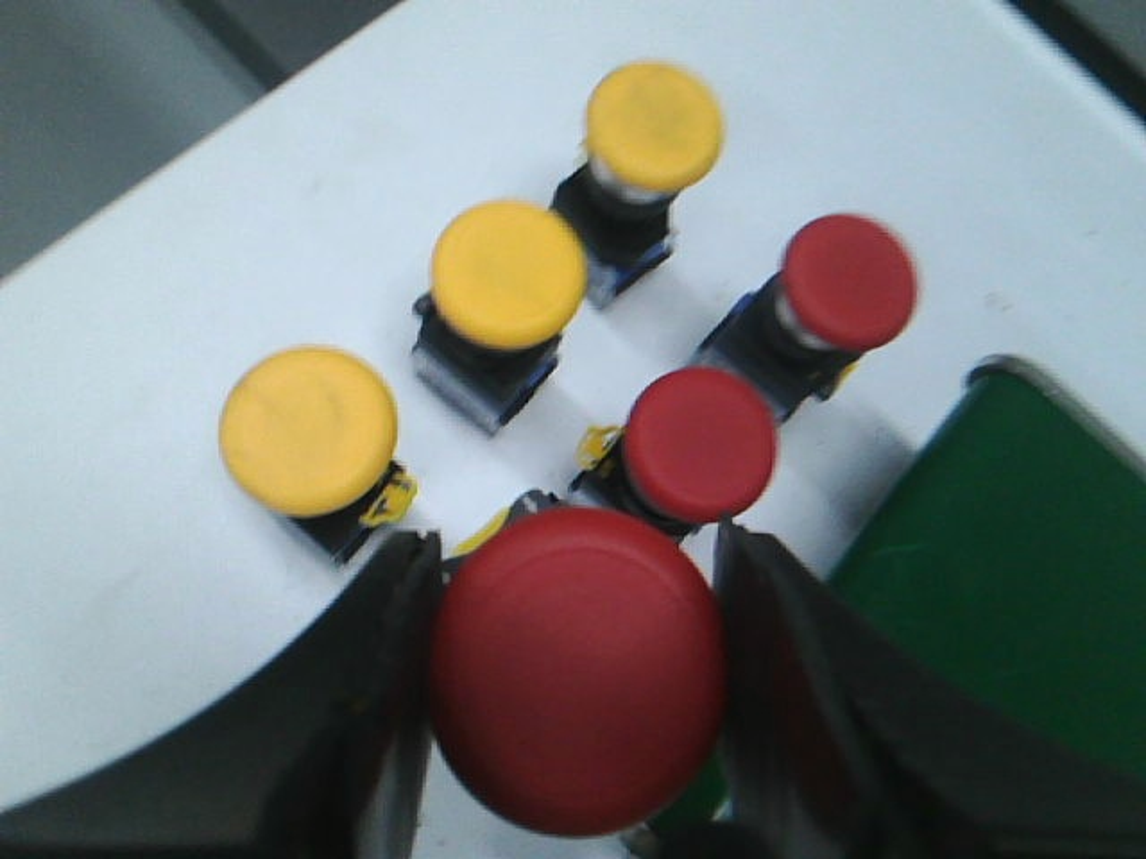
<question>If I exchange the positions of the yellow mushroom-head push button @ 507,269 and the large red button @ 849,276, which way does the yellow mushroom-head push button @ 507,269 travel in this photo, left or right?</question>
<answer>right</answer>
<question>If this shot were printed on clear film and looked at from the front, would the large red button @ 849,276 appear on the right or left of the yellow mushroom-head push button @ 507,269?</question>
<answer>right</answer>
